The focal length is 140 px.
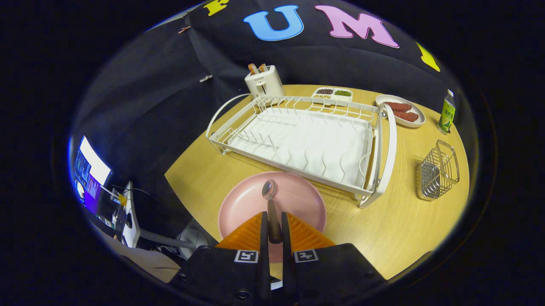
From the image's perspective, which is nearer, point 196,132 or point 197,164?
point 197,164

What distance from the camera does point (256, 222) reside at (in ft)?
0.387

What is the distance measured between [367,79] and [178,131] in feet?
3.718

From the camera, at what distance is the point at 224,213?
0.792 feet

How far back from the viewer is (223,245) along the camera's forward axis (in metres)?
0.078

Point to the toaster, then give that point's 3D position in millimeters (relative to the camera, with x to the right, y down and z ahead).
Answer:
[264, 81], at (-37, -304, 412)

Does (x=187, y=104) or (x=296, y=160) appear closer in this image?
(x=296, y=160)

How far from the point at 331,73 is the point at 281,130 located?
478mm

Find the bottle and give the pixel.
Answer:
(447, 114)

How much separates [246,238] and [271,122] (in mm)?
394

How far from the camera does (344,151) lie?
0.280 metres

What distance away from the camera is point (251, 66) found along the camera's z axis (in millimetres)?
415

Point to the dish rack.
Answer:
(304, 138)

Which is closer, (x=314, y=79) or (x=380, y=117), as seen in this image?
(x=380, y=117)

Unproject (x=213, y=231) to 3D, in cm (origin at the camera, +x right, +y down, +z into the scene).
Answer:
(-13.4, 18.1, 23.8)

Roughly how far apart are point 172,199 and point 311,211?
1.100m

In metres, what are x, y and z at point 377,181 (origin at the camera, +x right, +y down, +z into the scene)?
(0.136, 0.035, 0.149)

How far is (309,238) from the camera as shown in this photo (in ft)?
0.292

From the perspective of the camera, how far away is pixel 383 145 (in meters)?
0.275

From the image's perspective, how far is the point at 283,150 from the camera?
33.6 centimetres

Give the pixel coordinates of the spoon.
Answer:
[269, 202]
